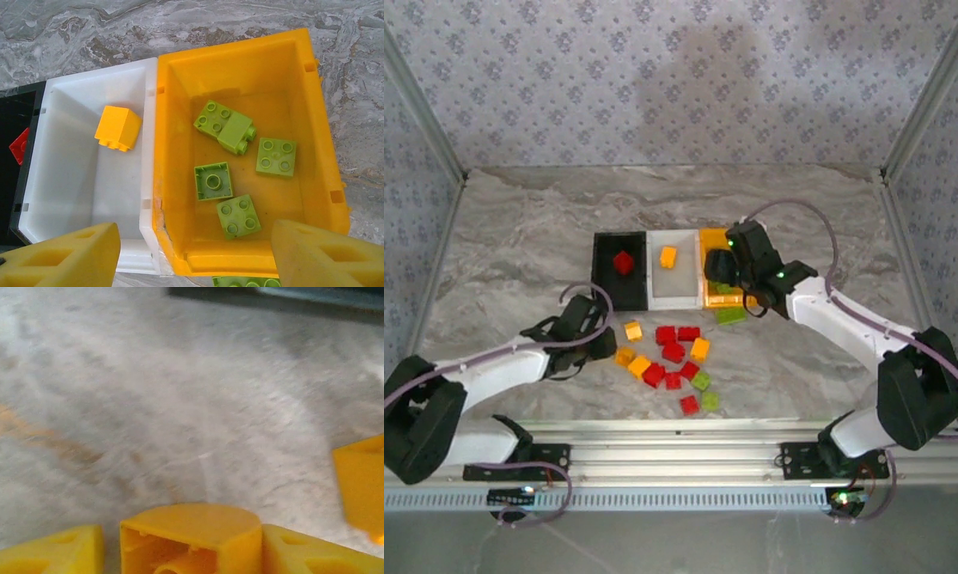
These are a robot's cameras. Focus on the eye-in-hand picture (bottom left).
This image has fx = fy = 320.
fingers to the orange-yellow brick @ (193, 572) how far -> 0.8in
